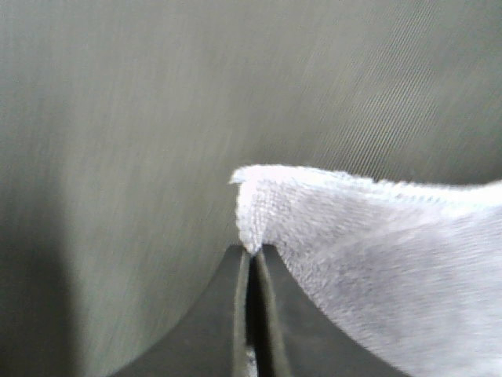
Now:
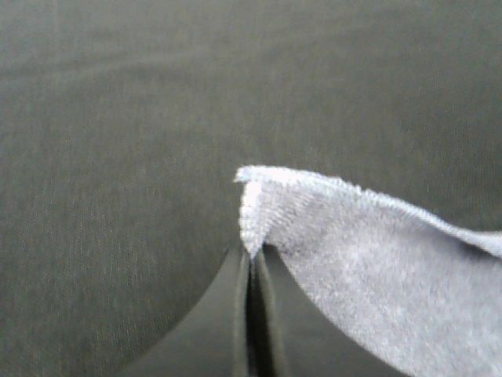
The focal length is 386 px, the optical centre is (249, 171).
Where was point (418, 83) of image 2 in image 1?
out of view
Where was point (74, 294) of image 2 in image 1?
[121, 132]
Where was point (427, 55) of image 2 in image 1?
out of view
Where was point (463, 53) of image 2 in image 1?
out of view
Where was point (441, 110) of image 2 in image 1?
out of view
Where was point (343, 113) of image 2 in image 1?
out of view
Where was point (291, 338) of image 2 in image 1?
on the gripper
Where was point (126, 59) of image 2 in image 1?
out of view
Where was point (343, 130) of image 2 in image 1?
out of view
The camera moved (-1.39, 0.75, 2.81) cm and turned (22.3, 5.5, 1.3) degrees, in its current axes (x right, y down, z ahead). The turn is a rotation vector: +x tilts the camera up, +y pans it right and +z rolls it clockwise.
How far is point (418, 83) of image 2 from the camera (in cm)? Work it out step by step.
In image 1: out of view, so can't triangulate
Depth ≈ 35.8 cm
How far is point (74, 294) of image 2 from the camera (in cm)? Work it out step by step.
In image 1: (121, 132)
Lens distortion: small
Without the rotation = (121, 132) rotated by (-22.3, -5.5, -1.3) degrees = (73, 291)
Parallax in y = 291 - 294 = -3 px, too small to triangulate
Depth ≈ 21.5 cm
